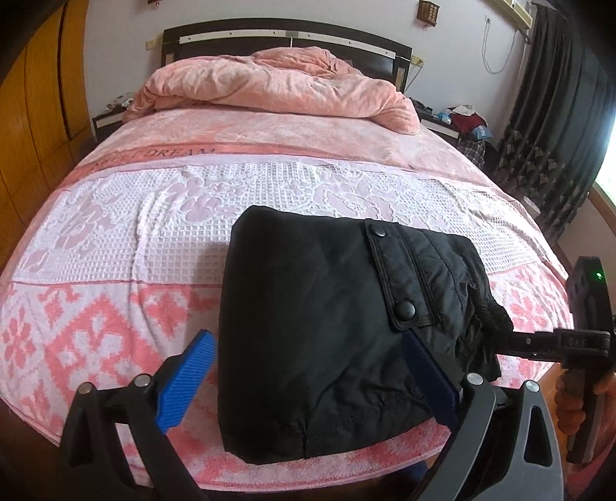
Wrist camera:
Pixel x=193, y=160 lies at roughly forty-six centimetres from the camera.
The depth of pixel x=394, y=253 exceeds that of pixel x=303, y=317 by four centimetres.
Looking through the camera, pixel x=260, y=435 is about twelve centimetres away.
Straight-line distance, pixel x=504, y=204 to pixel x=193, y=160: ninety-six centimetres.
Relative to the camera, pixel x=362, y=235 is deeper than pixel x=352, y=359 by six centimetres.
